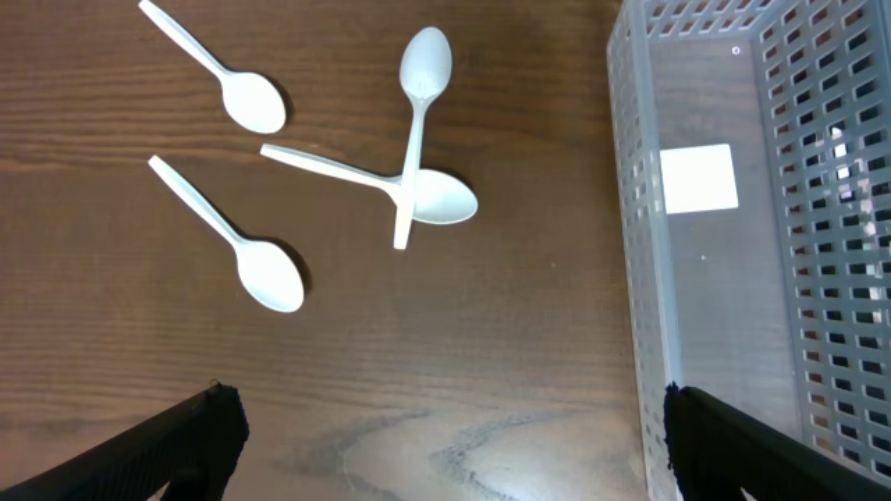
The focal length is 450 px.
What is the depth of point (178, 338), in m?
0.330
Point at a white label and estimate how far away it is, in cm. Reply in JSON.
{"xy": [696, 178], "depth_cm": 31.3}
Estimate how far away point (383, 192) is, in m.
0.328
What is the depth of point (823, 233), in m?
0.272
